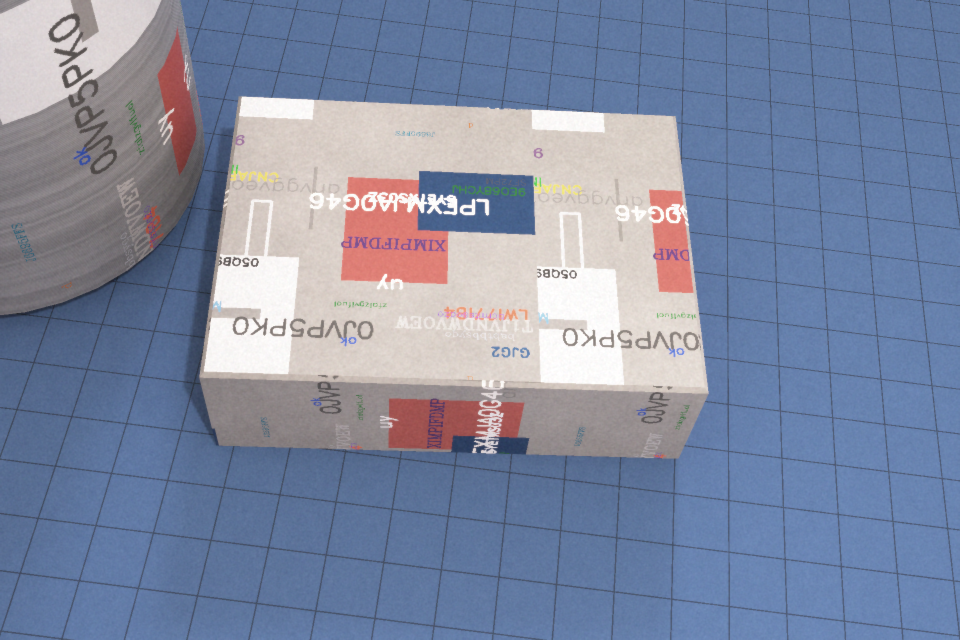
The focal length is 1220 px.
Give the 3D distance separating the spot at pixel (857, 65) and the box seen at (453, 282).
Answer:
~0.134 m
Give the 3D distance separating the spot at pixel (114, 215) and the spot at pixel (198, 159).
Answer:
~0.030 m
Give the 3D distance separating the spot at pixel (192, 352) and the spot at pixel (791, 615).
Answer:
~0.124 m
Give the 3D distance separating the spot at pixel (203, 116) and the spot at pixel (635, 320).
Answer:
~0.114 m
